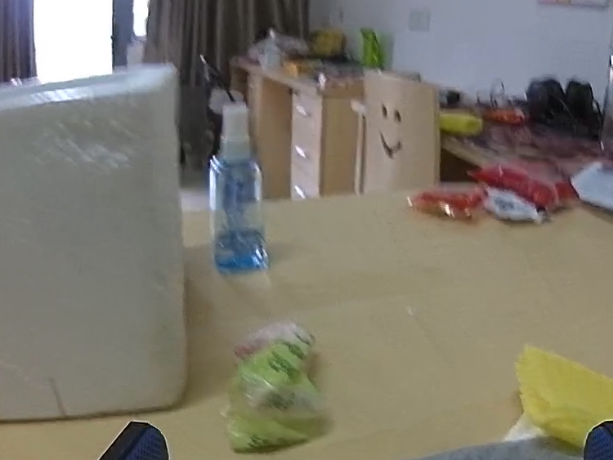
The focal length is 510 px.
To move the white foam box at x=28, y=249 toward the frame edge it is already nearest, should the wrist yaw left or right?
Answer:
right
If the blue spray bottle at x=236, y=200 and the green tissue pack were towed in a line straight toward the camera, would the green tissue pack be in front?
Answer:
yes
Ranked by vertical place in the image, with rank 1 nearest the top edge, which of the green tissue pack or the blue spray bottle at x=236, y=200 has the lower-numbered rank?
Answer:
the blue spray bottle
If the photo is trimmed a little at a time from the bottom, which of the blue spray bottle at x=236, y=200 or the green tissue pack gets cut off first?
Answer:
the green tissue pack
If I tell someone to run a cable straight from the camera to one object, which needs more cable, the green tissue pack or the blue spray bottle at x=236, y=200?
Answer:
the blue spray bottle
